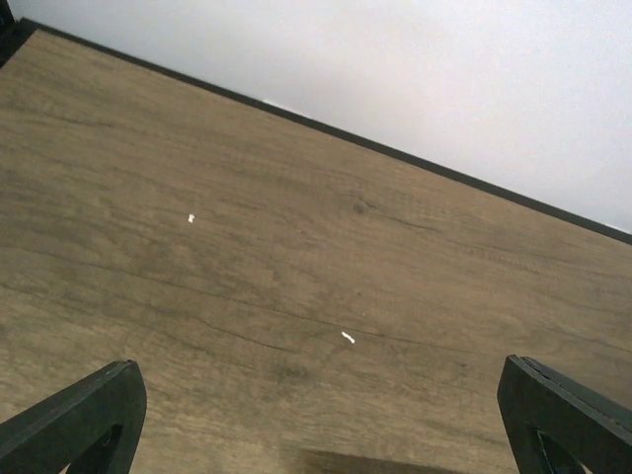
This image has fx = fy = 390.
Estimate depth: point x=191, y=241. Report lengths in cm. Approx. 35.2 centimeters.
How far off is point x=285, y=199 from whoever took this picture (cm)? Approx. 40.5 centimeters.
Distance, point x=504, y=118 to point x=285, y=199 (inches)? Approx. 10.3 inches.
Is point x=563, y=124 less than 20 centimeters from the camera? No.
